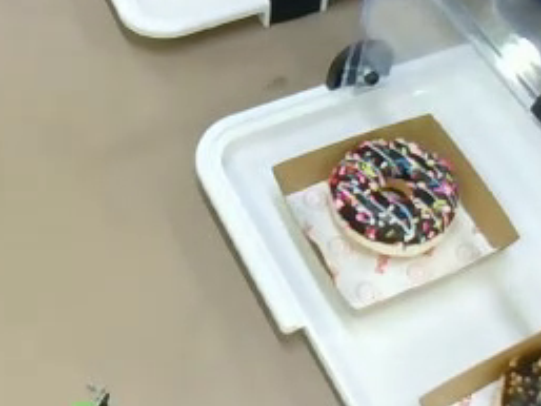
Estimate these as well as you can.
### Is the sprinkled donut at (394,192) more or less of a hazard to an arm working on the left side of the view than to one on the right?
less

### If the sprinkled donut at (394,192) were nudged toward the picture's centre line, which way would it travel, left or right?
left

